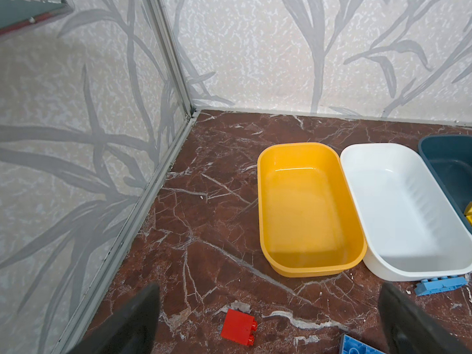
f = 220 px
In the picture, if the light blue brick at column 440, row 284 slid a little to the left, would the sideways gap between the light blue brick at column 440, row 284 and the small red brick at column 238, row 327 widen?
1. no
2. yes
1

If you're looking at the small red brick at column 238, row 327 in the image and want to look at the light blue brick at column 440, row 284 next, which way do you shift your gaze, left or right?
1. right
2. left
1

